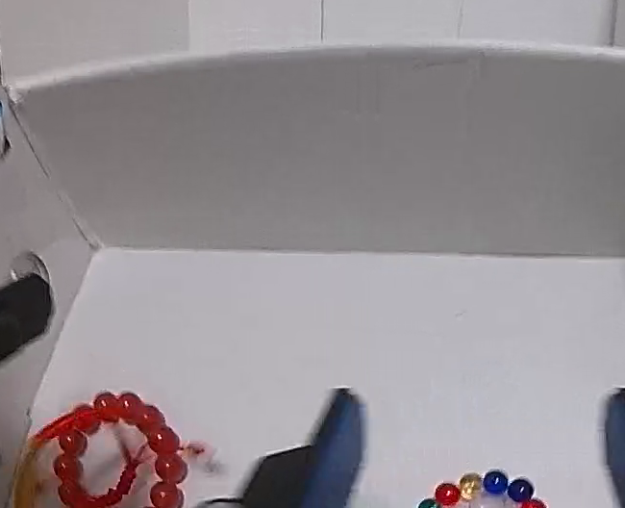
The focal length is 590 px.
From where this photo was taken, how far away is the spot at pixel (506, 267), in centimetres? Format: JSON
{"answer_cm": 28.2}
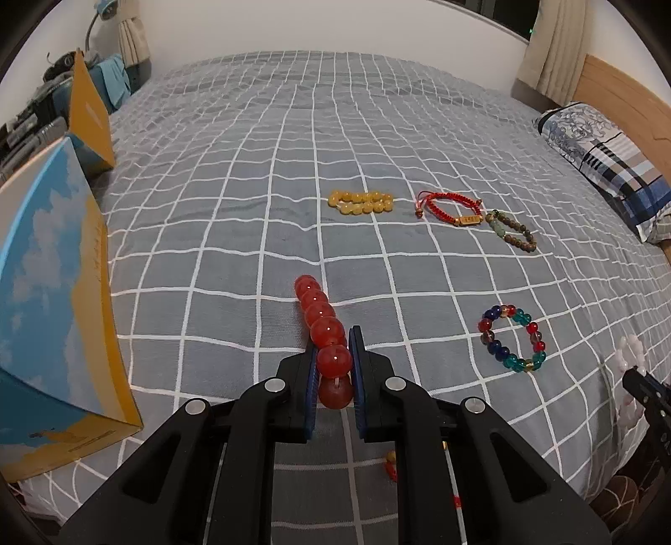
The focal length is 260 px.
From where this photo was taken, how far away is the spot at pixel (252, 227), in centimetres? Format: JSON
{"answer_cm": 20.3}
